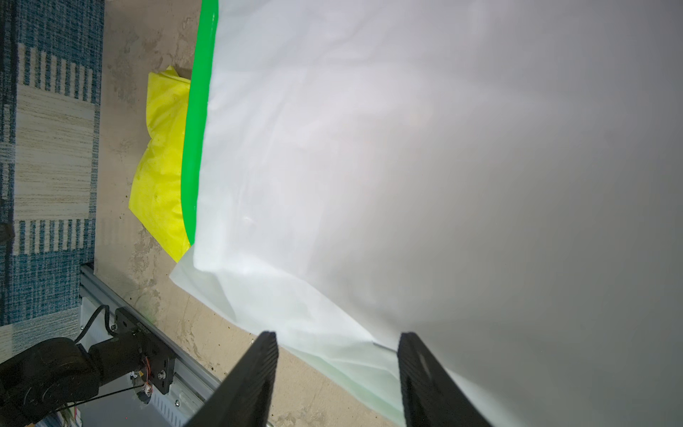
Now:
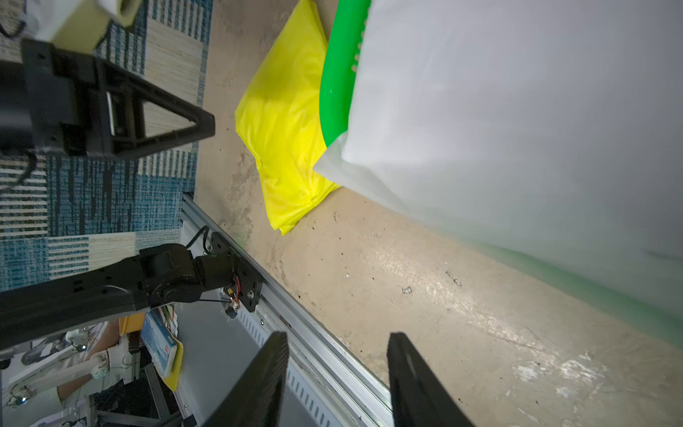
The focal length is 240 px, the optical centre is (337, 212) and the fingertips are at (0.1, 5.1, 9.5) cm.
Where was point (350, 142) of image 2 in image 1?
[198, 254]
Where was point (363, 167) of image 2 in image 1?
[209, 272]
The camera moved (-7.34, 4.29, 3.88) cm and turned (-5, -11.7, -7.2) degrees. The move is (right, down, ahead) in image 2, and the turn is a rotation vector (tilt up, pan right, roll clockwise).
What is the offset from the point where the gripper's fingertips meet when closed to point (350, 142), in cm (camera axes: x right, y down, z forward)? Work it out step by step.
In image 1: (198, 254)
Lens distortion: small
With the camera's turn undone = (198, 254) rotated by (5, 11.7, 7.2) degrees = (256, 217)
Shift in x = 256 - 350 = -94 px
Pixels from centre = 256 - 337 = -81 px
Depth = (focal length * move right - pixels from centre * move ahead) / shift = (240 * (-7.34) - (-81) * 3.88) / (-94) = (-1761.6 - (-314.28)) / (-94) = -1447.32 / (-94) = 15.4 cm
Right of the camera ~ 0.9 cm
Down from the camera ~ -4.1 cm
From the fingertips = (right, down, depth) - fingertips = (0.9, -4.1, 15.4) - (0.1, 5.1, 9.5) = (0.8, -9.2, 5.9) cm
Between the fingers? no
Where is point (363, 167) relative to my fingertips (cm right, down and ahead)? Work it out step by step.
In image 1: (209, 272)
Lens distortion: small
With the camera's turn undone = (209, 272) rotated by (5, 11.7, 7.2) degrees = (263, 234)
Shift in x = 263 - 363 = -100 px
Pixels from centre = 263 - 337 = -74 px
Depth = (focal length * move right - pixels from centre * move ahead) / shift = (240 * (-7.34) - (-74) * 3.88) / (-100) = (-1761.6 - (-287.12)) / (-100) = -1474.48 / (-100) = 14.7 cm
Right of the camera ~ 1.6 cm
Down from the camera ~ -2.5 cm
From the fingertips = (right, down, depth) - fingertips = (1.6, -2.5, 14.7) - (0.1, 5.1, 9.5) = (1.5, -7.6, 5.2) cm
Between the fingers? no
